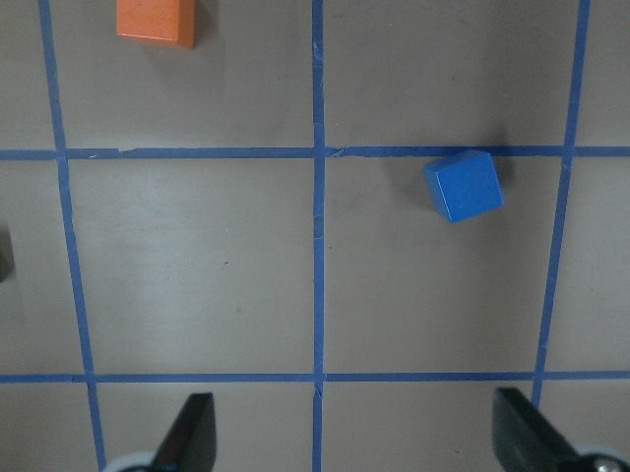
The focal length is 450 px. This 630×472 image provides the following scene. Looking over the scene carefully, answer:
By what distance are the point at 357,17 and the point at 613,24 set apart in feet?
0.759

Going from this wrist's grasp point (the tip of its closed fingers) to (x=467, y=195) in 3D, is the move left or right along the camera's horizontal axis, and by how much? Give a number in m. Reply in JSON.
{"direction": "right", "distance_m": 0.116}

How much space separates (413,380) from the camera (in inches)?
19.37

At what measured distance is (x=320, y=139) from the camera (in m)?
0.431

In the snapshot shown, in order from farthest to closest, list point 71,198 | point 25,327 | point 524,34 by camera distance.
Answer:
point 25,327 → point 71,198 → point 524,34

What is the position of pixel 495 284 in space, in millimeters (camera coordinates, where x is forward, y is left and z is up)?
(467, -179, -53)

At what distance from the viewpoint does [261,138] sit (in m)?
0.430

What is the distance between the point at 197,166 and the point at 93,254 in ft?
0.462

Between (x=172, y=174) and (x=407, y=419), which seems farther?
(x=407, y=419)

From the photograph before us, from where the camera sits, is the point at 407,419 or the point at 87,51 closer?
the point at 87,51

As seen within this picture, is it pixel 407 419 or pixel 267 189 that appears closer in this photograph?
pixel 267 189

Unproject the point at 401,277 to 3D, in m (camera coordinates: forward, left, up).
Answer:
(0.465, -0.082, -0.046)

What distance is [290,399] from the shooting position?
497 millimetres

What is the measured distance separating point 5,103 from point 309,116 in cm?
28.4

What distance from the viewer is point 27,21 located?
15.93 inches

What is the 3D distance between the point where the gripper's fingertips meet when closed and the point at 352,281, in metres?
0.307

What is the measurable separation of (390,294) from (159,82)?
0.303m

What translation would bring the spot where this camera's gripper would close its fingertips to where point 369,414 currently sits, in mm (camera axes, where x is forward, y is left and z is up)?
(342, -43, -140)

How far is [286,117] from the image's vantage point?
1.398 ft

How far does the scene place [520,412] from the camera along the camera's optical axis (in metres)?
0.127

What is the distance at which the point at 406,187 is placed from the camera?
0.442 metres

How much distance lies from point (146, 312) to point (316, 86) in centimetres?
28.5

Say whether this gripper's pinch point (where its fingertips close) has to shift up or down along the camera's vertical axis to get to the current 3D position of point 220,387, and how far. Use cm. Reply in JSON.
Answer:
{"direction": "down", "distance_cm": 10.8}

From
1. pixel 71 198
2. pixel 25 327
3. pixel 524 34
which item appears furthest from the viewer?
pixel 25 327

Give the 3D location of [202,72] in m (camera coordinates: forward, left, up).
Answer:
(0.416, 0.108, 0.147)

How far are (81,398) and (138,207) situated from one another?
22.7 centimetres

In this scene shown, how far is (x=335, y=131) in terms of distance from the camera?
42.9 cm
